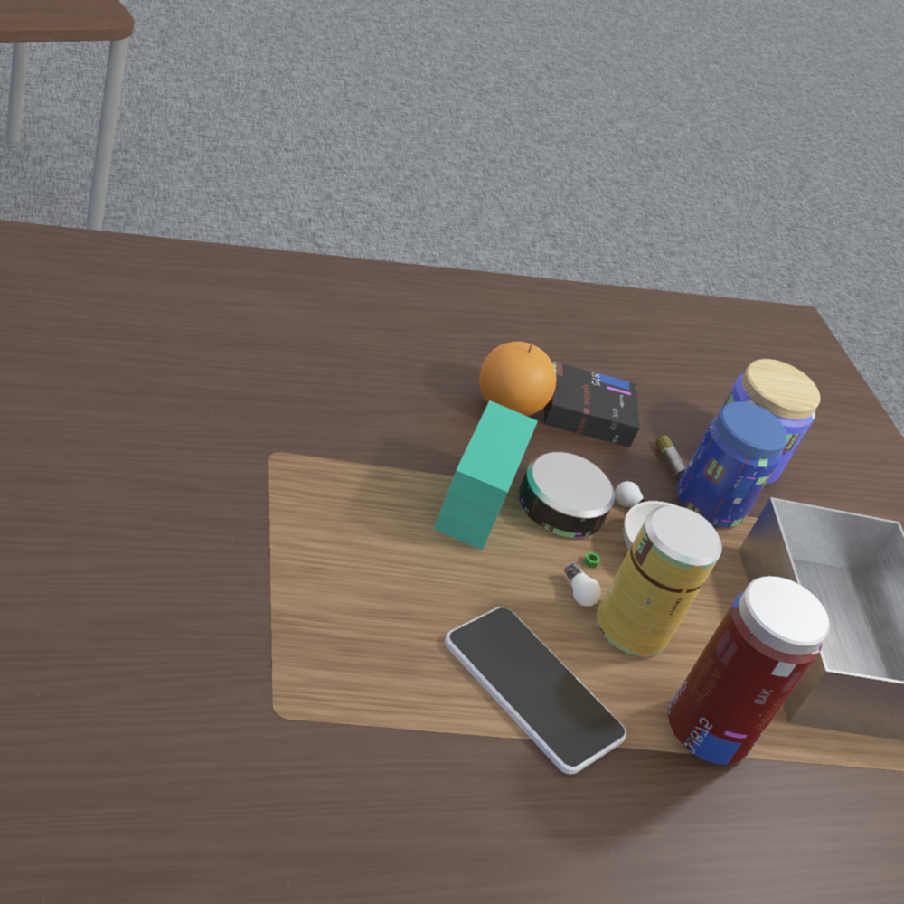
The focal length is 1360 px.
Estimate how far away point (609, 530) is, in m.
1.259
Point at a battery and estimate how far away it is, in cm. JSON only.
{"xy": [671, 456], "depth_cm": 135.2}
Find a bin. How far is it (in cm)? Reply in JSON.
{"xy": [854, 606], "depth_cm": 127.4}
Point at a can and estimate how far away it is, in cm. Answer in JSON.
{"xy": [566, 494], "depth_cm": 122.3}
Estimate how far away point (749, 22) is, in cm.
449.9
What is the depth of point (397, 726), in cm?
102.0
